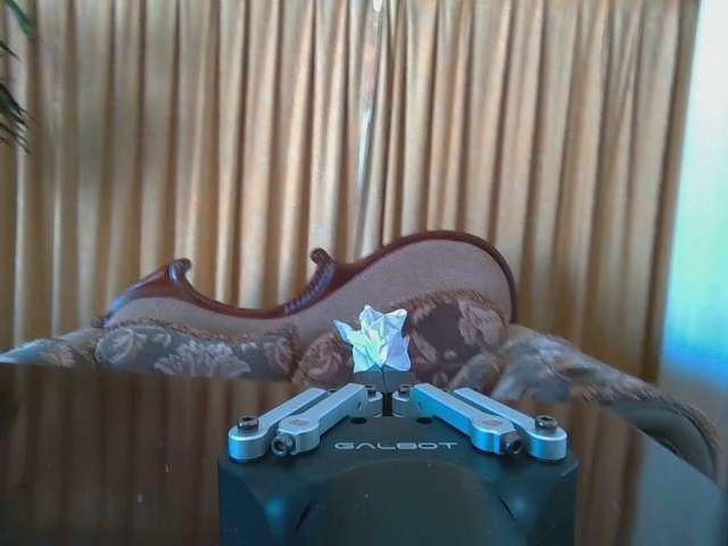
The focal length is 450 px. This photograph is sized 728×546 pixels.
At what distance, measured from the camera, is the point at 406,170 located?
231.8 centimetres

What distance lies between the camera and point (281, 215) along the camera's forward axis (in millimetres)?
2312

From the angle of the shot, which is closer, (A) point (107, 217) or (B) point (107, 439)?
(B) point (107, 439)

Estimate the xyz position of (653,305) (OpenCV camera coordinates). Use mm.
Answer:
(1540, 154, 2312)

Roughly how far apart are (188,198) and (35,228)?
2.678 feet

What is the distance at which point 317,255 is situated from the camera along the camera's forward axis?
1.81 metres

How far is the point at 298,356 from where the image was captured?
63.67 inches

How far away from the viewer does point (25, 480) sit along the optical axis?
35.5 centimetres

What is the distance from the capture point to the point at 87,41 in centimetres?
223.5

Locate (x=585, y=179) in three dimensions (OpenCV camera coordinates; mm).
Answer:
(1180, -507, 2310)

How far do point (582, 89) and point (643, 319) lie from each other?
1244mm

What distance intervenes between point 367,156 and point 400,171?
0.19 metres

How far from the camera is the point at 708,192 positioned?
174.7 centimetres

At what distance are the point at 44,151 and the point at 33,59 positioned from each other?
0.46 metres

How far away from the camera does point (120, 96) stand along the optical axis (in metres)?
2.26

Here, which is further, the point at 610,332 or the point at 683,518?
the point at 610,332

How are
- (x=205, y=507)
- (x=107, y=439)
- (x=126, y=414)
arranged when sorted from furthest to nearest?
(x=126, y=414) > (x=107, y=439) > (x=205, y=507)
